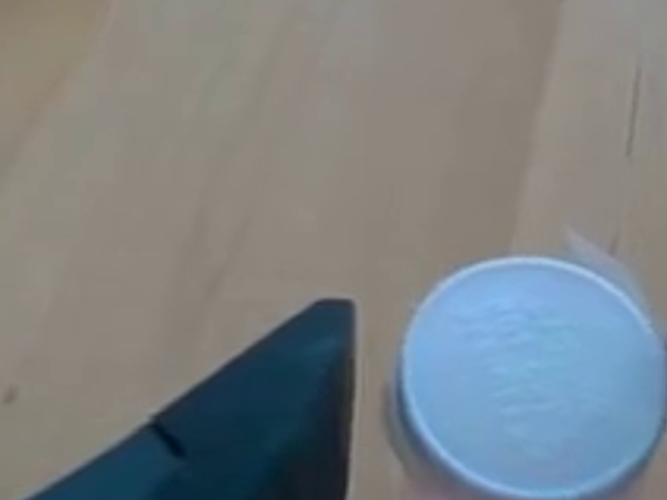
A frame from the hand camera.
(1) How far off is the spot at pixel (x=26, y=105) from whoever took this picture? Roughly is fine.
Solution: 20 centimeters, roughly.
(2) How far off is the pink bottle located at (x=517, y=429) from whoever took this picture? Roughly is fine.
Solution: 9 centimeters, roughly.
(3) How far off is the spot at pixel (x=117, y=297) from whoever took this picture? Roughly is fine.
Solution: 18 centimeters, roughly.
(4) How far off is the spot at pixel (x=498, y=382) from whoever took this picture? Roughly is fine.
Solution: 10 centimeters, roughly.
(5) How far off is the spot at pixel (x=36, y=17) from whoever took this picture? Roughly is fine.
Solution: 22 centimeters, roughly.
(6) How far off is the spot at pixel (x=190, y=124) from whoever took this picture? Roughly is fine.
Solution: 20 centimeters, roughly.
